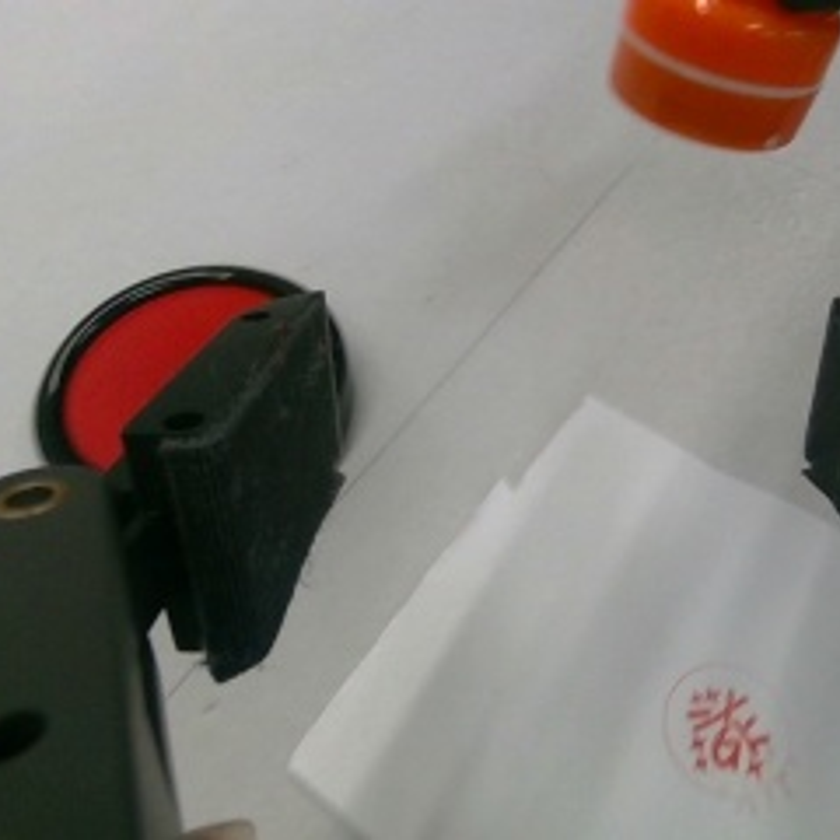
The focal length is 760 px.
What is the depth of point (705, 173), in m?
0.230
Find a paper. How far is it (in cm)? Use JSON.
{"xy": [645, 673], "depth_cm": 14.9}
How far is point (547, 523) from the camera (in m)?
0.166
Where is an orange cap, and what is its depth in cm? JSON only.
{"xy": [722, 61], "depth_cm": 8.6}
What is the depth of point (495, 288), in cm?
20.4
